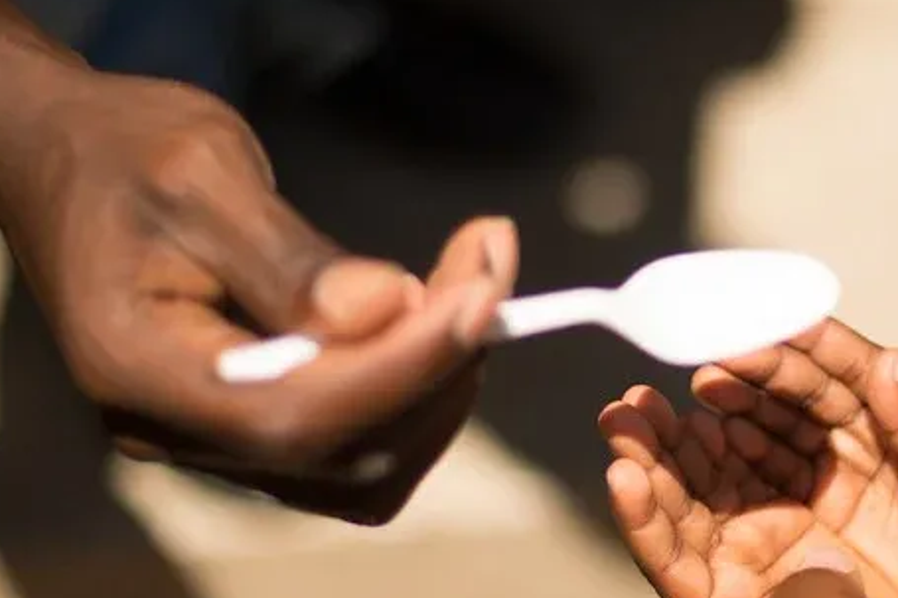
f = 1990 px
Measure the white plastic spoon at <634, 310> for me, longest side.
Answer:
0.145 m
